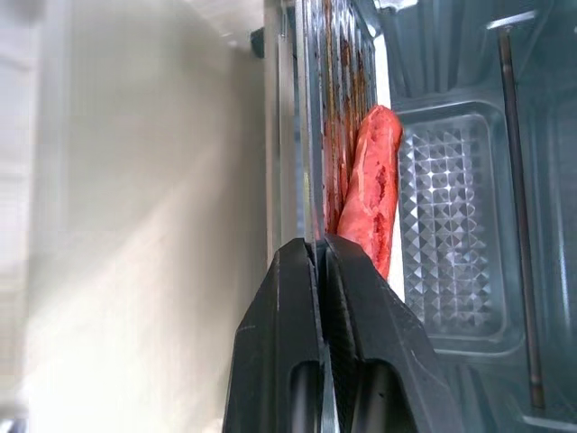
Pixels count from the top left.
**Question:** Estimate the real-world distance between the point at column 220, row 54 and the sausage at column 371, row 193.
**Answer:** 17.7 cm

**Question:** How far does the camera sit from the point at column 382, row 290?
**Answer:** 6.9 cm

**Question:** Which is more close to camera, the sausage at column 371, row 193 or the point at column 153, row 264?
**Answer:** The sausage at column 371, row 193

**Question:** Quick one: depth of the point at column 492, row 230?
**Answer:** 31.3 cm

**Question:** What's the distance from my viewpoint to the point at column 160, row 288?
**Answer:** 18.8 cm

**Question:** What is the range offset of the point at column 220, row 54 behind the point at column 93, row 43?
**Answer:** 7.7 cm

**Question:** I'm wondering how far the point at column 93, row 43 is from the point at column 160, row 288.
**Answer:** 12.4 cm

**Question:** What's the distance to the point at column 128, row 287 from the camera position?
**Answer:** 16.9 cm

